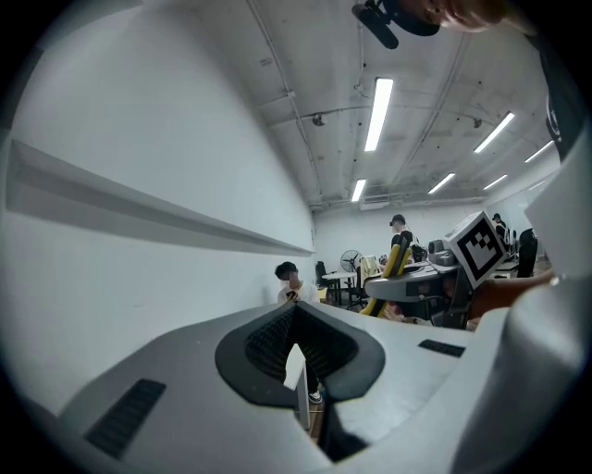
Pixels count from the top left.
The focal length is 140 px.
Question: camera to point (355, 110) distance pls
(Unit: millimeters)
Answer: The depth of point (355, 110) is 1483 mm.

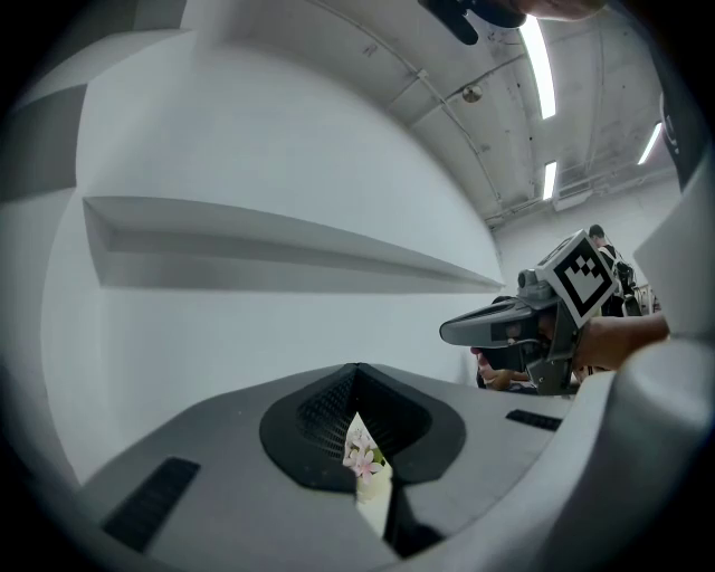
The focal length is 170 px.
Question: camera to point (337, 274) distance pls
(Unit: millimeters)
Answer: The depth of point (337, 274) is 613 mm.

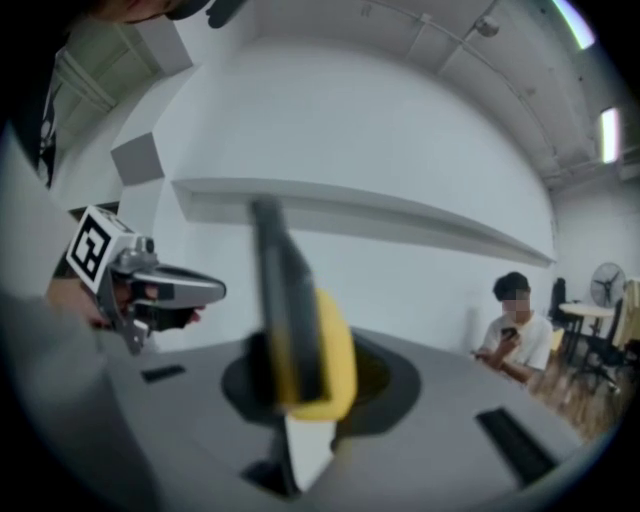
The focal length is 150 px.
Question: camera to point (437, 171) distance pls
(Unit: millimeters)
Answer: The depth of point (437, 171) is 571 mm.

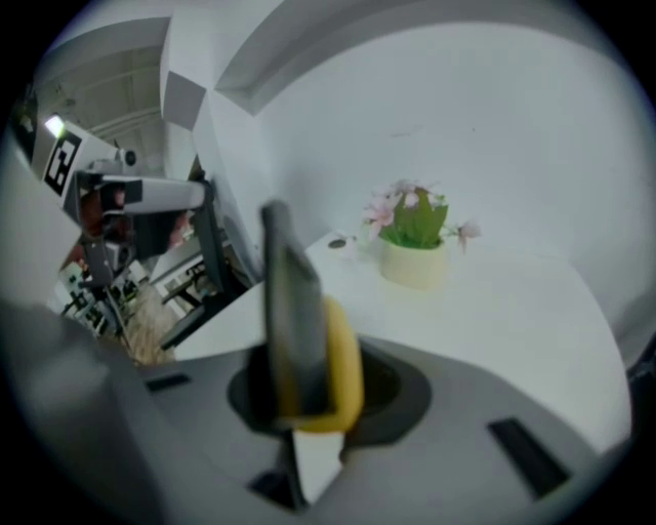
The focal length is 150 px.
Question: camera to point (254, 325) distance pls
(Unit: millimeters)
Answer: The depth of point (254, 325) is 266 mm.

